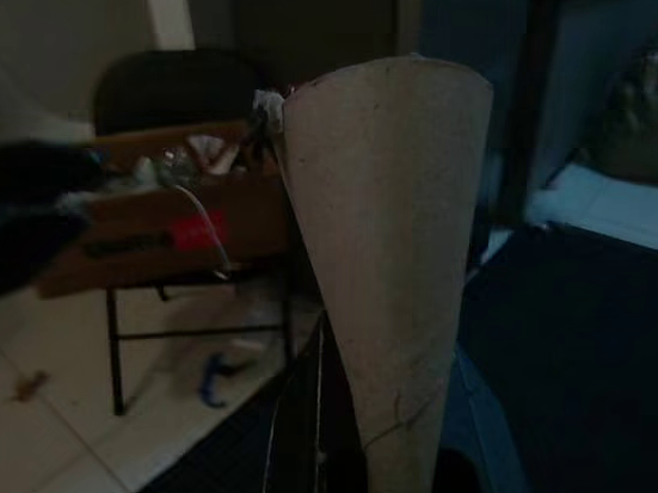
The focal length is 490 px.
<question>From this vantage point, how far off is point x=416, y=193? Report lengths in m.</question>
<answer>0.062 m</answer>
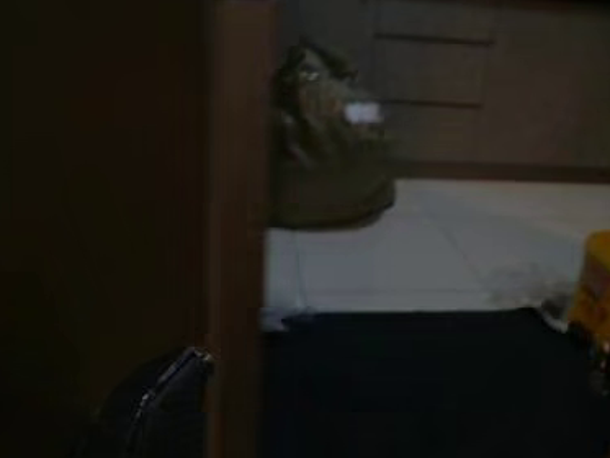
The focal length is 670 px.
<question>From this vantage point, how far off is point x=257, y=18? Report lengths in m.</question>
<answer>0.558 m</answer>
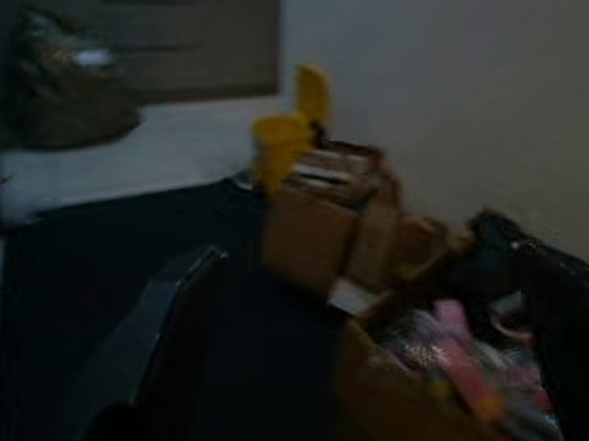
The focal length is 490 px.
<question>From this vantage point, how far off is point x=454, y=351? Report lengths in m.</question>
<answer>0.650 m</answer>
